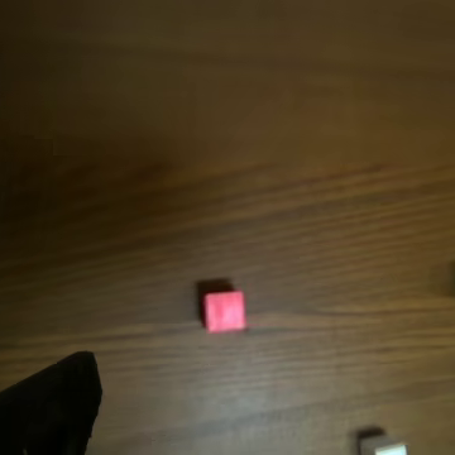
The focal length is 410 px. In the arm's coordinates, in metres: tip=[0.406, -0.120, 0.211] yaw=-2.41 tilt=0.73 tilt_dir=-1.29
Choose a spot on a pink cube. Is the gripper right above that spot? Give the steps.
Pink cube: at (225, 309)
Going straight down, the gripper lands at: (199, 324)
Error right in the image ≈ 0.015 m
Error up in the image ≈ 0.012 m
Image right, in the arm's axes = (cos(yaw), sin(yaw)) = (cos(-2.41), sin(-2.41)) = (-0.744, -0.668)
Image up, in the arm's axes = (-sin(yaw), cos(yaw)) = (0.668, -0.744)
Move = error right × image right + error up × image up = 0.015 × (-0.744, -0.668) + 0.012 × (0.668, -0.744) = (-0.003, -0.019) m
Target = tip + move = (0.406, -0.120) + (-0.003, -0.019) = (0.403, -0.139) m
Distance to move = √((-0.003)² + (-0.019)²) = 0.019 m
Lined up (within 0.02 m)? 0.019 < 0.02, so yes
